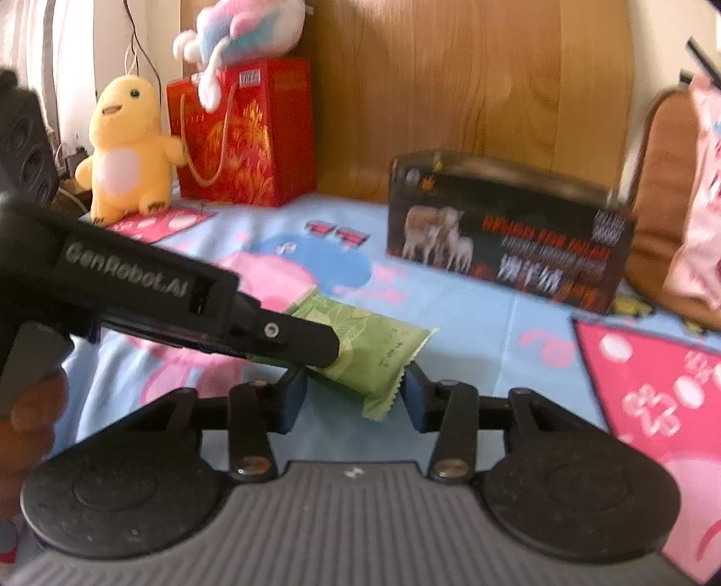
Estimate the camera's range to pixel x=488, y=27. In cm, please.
approximately 26.4 cm
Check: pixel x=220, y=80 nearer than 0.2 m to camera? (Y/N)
N
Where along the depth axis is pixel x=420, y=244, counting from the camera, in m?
approximately 0.264 m
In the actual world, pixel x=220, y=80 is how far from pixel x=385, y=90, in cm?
approximately 21.1 cm
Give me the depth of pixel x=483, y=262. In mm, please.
approximately 241 mm
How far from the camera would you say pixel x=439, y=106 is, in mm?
approximately 352 mm
